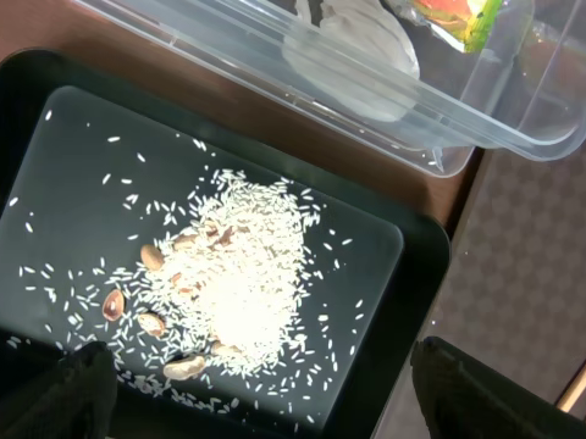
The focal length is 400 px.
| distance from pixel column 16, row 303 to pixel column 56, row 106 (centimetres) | 12.5 |
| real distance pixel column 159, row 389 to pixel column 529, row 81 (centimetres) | 31.2 |
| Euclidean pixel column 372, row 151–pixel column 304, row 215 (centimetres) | 6.3 |
